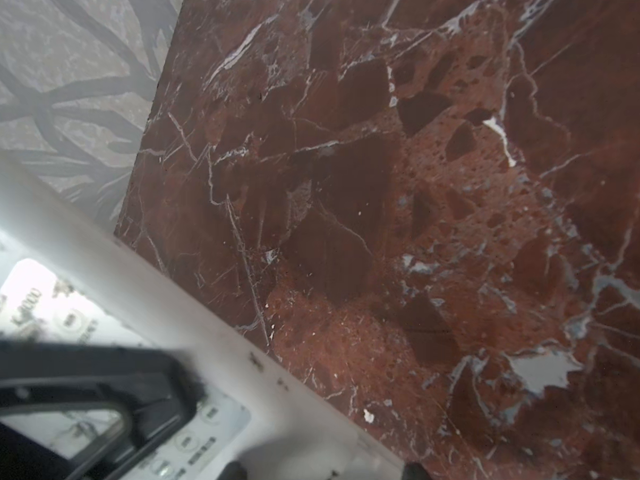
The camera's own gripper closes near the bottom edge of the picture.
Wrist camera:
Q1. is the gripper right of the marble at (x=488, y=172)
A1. no

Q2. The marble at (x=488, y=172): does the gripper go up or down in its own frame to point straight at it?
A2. up

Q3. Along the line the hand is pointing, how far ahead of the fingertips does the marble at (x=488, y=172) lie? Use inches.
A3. 3.8 inches

